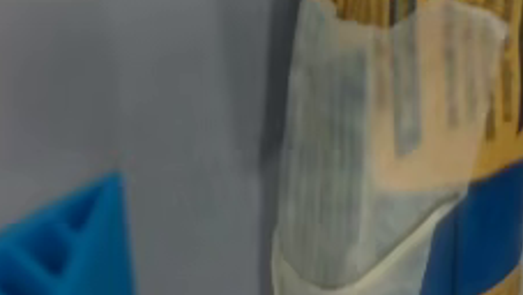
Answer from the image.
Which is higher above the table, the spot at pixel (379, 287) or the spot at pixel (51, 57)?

spot at pixel (379, 287)

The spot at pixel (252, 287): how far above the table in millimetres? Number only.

0

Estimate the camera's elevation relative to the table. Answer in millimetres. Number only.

199

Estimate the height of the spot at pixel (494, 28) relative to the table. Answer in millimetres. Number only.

31

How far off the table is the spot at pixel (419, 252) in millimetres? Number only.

33

